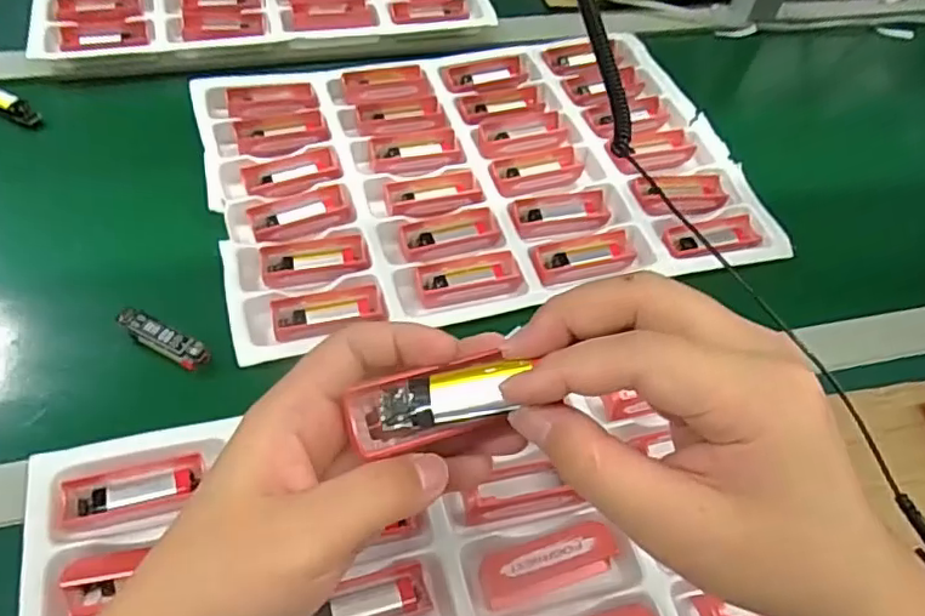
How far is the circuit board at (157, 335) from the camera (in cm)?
48.2
